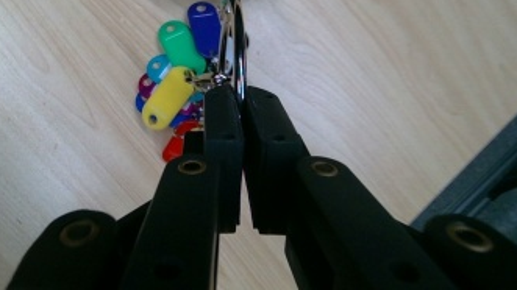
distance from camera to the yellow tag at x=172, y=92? The yellow tag at x=172, y=92 has a depth from the camera of 0.224 m.
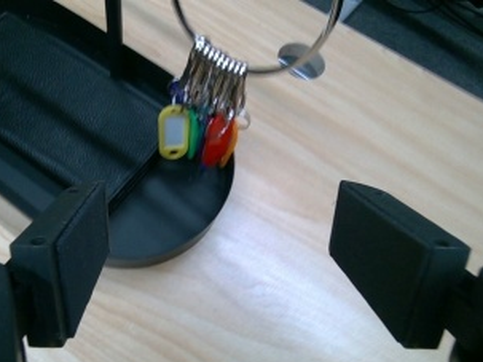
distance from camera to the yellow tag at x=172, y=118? The yellow tag at x=172, y=118 has a depth from the camera of 0.240 m.
